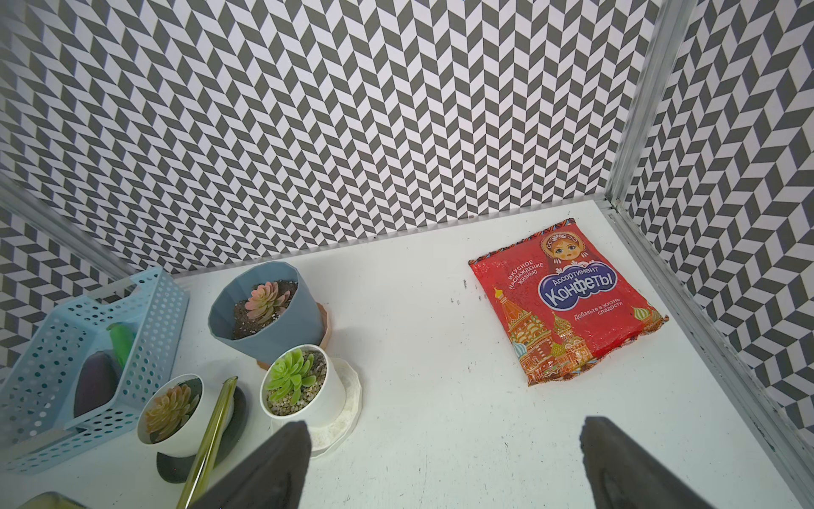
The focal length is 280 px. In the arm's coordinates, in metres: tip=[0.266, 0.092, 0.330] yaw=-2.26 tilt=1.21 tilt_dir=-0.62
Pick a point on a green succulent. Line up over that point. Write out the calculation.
Green succulent: pixel (289, 368)
Where the gripper would land: below the picture
Error right in the picture ≈ -0.223 m
Error up in the picture ≈ 0.128 m
Picture right, in the arm's axes = (cos(yaw), sin(yaw)) = (cos(-2.26), sin(-2.26)) = (-0.636, -0.772)
Picture up, in the arm's axes = (-sin(yaw), cos(yaw)) = (0.772, -0.636)
Move = error right * picture right + error up * picture up = -0.223 * (-0.636, -0.772) + 0.128 * (0.772, -0.636) = (0.241, 0.091) m
Target = tip + move = (0.266, 0.092) + (0.241, 0.091) = (0.507, 0.183) m
Distance to move = sqrt(0.241^2 + 0.091^2) = 0.258 m
Lined up before the move (within 0.02 m)? 0.258 >= 0.02, so no
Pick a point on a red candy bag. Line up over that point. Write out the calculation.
Red candy bag: pixel (569, 310)
Where the gripper would land: below the picture
Error right in the picture ≈ 0.160 m
Error up in the picture ≈ 0.216 m
Picture right, in the arm's axes = (cos(yaw), sin(yaw)) = (cos(-2.26), sin(-2.26)) = (-0.636, -0.772)
Picture up, in the arm's axes = (-sin(yaw), cos(yaw)) = (0.772, -0.636)
Move = error right * picture right + error up * picture up = 0.160 * (-0.636, -0.772) + 0.216 * (0.772, -0.636) = (0.065, -0.261) m
Target = tip + move = (0.266, 0.092) + (0.065, -0.261) = (0.331, -0.169) m
Distance to move = sqrt(0.065^2 + (-0.261)^2) = 0.269 m
Lined up before the move (within 0.02 m)? 0.269 >= 0.02, so no
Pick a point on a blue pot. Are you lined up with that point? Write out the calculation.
Blue pot: pixel (295, 329)
Where the gripper would land: below the picture
Error right in the picture ≈ -0.252 m
Error up in the picture ≈ 0.196 m
Picture right, in the arm's axes = (cos(yaw), sin(yaw)) = (cos(-2.26), sin(-2.26)) = (-0.636, -0.772)
Picture up, in the arm's axes = (-sin(yaw), cos(yaw)) = (0.772, -0.636)
Move = error right * picture right + error up * picture up = -0.252 * (-0.636, -0.772) + 0.196 * (0.772, -0.636) = (0.312, 0.070) m
Target = tip + move = (0.266, 0.092) + (0.312, 0.070) = (0.578, 0.162) m
Distance to move = sqrt(0.312^2 + 0.070^2) = 0.320 m
Lined up (within 0.02 m)? 0.320 >= 0.02, so no
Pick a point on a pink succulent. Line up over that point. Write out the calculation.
Pink succulent: pixel (264, 304)
Where the gripper would land: below the picture
Error right in the picture ≈ -0.295 m
Error up in the picture ≈ 0.222 m
Picture right, in the arm's axes = (cos(yaw), sin(yaw)) = (cos(-2.26), sin(-2.26)) = (-0.636, -0.772)
Picture up, in the arm's axes = (-sin(yaw), cos(yaw)) = (0.772, -0.636)
Move = error right * picture right + error up * picture up = -0.295 * (-0.636, -0.772) + 0.222 * (0.772, -0.636) = (0.359, 0.087) m
Target = tip + move = (0.266, 0.092) + (0.359, 0.087) = (0.625, 0.179) m
Distance to move = sqrt(0.359^2 + 0.087^2) = 0.369 m
Lined up before the move (within 0.02 m)? 0.369 >= 0.02, so no
